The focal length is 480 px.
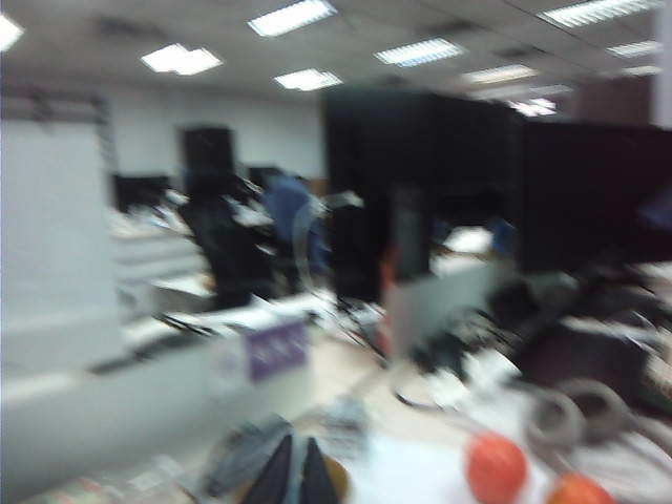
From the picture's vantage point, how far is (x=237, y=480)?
0.612 metres

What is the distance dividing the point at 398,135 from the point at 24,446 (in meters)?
0.822

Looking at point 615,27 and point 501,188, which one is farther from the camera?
point 615,27

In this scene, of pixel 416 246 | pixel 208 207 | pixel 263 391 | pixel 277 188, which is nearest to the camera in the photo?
pixel 263 391

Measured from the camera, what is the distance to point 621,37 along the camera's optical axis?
4802 mm

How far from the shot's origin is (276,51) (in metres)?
5.128

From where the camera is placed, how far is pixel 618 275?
1.403 meters

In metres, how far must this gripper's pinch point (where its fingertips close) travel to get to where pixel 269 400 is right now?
0.687

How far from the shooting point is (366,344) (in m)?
1.085

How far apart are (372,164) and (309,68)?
5.096 metres

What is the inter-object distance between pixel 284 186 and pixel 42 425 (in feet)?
8.698

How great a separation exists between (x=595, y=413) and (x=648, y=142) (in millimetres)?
782

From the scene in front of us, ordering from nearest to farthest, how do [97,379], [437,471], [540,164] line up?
[97,379] < [437,471] < [540,164]

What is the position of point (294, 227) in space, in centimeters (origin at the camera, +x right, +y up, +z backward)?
(-32.3, 16.5, -303.9)

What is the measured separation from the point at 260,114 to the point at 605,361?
221.75 inches

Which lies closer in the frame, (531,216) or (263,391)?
(263,391)

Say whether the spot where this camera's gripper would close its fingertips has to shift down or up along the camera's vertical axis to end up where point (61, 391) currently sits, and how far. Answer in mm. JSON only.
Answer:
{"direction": "down", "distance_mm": 120}

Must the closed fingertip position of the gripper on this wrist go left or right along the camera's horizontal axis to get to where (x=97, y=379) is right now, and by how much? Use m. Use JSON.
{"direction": "left", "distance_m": 0.286}

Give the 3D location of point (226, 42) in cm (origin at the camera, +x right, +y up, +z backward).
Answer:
(-121.2, 215.0, -488.9)

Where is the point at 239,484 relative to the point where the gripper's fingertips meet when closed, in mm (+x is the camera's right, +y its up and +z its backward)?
(-125, -258, -518)

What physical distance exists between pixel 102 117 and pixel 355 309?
5511 millimetres

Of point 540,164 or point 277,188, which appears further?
point 277,188

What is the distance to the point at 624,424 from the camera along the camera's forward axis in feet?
2.166

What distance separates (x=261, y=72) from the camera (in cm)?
574.1

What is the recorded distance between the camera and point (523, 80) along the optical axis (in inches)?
242.12

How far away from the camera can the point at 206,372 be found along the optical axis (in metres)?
0.665

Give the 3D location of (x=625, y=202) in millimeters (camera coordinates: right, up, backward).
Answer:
(676, 123, -1158)
